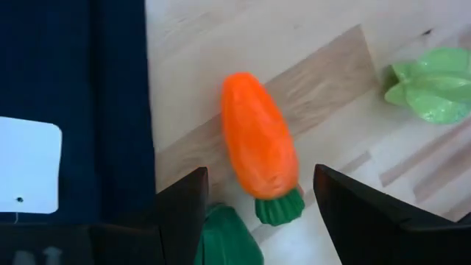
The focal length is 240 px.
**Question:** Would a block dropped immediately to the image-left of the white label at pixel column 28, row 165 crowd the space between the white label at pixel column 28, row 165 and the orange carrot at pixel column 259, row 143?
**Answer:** no

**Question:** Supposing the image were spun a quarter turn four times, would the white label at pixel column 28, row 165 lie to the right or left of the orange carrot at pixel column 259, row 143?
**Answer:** left

